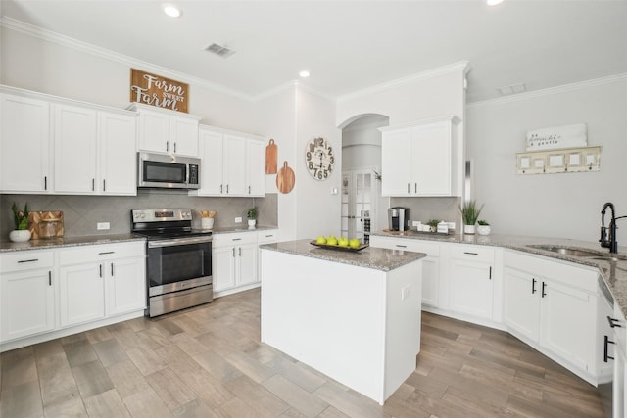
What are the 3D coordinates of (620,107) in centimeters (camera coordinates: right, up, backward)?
(401, 133, -380)

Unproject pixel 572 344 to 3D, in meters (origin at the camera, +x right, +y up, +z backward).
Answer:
(2.01, -1.05, -2.26)

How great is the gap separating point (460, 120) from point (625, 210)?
2.45 metres

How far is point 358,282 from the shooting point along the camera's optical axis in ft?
6.68

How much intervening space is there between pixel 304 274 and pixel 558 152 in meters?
4.26

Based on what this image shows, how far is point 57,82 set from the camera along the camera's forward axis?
323cm

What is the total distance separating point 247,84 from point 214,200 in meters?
1.87

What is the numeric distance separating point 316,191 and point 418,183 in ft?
5.32

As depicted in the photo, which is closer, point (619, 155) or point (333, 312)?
point (333, 312)

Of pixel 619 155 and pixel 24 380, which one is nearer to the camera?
pixel 24 380

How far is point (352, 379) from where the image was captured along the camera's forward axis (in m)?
2.08

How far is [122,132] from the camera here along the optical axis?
3350 mm

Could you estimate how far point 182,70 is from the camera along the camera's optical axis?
404 cm

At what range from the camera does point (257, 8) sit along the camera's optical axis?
2672 millimetres

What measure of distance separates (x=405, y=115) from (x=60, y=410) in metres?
4.54

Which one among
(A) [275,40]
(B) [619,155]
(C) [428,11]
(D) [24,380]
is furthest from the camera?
(B) [619,155]

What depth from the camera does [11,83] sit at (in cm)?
296

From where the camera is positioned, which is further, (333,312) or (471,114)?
(471,114)

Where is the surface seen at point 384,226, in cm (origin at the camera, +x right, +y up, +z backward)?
(156, -39, -639)

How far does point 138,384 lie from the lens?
2.12 meters

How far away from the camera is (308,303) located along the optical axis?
2352 mm

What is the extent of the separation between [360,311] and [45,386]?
7.58ft

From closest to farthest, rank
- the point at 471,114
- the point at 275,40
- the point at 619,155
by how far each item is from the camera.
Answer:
the point at 275,40, the point at 619,155, the point at 471,114
